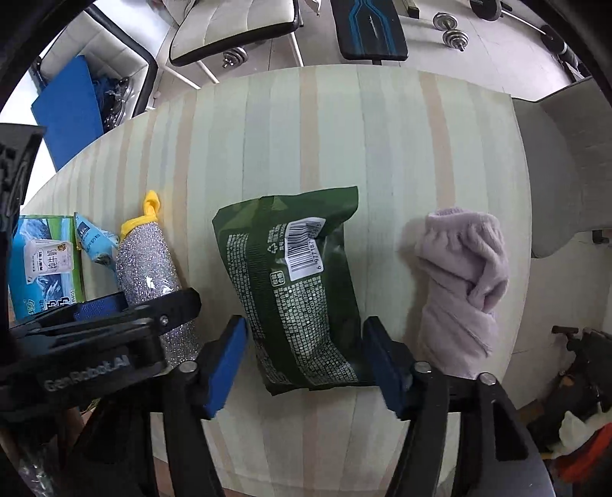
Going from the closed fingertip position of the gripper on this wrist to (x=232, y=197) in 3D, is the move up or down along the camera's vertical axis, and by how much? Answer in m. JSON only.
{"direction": "up", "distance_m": 0.075}

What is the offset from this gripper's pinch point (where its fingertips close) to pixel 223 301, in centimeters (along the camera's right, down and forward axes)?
(-5.5, -0.8, 2.1)

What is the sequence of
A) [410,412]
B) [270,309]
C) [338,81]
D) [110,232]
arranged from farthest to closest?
[110,232], [338,81], [270,309], [410,412]

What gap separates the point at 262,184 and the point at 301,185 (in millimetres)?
23

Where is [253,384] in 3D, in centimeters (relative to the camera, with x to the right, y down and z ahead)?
(-3.7, 9.1, 15.1)

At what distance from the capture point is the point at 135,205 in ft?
0.517

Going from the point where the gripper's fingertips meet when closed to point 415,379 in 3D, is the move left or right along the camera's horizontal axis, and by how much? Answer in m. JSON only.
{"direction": "right", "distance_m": 0.034}

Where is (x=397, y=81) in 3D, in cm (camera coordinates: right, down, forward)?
(6.1, -11.6, 11.3)

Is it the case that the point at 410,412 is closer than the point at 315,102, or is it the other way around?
the point at 410,412

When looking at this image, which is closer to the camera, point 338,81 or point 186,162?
point 338,81

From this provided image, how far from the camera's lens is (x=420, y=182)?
0.119 m

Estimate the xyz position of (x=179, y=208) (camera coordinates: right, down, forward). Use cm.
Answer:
(-8.8, -3.6, 14.8)

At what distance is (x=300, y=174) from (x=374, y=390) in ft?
0.482

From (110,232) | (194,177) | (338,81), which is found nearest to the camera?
(338,81)

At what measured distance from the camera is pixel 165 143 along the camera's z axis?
0.480 ft

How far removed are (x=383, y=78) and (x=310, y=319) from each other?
0.152 metres

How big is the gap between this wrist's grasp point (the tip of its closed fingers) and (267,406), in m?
0.082

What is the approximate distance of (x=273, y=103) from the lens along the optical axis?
5.07 inches

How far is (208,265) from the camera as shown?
0.148 metres

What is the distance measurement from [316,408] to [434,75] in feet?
0.820

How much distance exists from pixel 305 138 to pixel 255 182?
0.040 m

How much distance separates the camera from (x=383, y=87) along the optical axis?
0.115m

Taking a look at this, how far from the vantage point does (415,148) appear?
0.385ft

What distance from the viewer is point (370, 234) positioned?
0.418 ft

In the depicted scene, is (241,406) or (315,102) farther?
(241,406)

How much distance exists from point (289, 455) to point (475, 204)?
0.797ft

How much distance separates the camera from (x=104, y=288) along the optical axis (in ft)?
0.569
